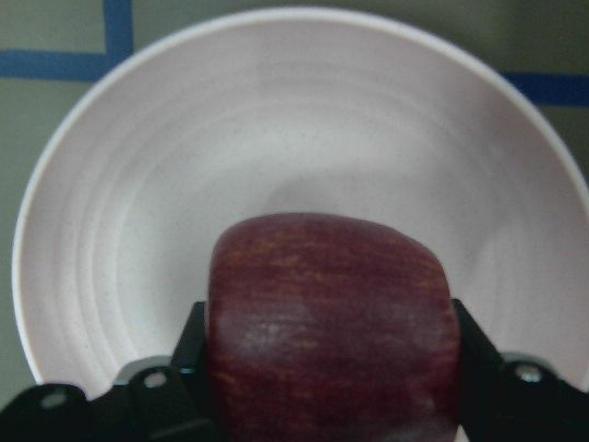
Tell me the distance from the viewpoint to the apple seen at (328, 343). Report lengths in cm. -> roughly 11.3 cm
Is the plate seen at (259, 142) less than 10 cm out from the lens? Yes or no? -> no
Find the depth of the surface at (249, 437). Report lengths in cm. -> roughly 11.3 cm
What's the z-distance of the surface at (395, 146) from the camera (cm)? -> roughly 17.1 cm
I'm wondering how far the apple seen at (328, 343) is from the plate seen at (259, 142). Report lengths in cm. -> roughly 8.4 cm
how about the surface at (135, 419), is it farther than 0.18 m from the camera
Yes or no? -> no
